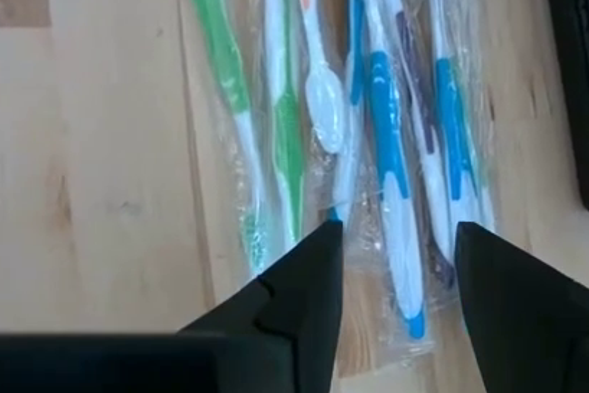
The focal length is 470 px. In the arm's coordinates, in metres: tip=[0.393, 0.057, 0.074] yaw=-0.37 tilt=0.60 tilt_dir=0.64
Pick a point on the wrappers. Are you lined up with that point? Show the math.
Wrappers: pixel (369, 130)
Going straight down, the gripper lands at: (309, 232)
Error right in the picture: about 0.020 m
Error up in the picture: about 0.041 m
Picture right, in the arm's axes = (cos(yaw), sin(yaw)) = (cos(-0.37), sin(-0.37)) = (0.932, -0.362)
Picture up, in the arm's axes = (-sin(yaw), cos(yaw)) = (0.362, 0.932)
Move = error right * picture right + error up * picture up = 0.020 * (0.932, -0.362) + 0.041 * (0.362, 0.932) = (0.033, 0.031) m
New position = tip + move = (0.393, 0.057) + (0.033, 0.031) = (0.426, 0.088) m
Length of the move = sqrt(0.033^2 + 0.031^2) = 0.045 m
Lined up (within 0.02 m)? 0.045 >= 0.02, so no
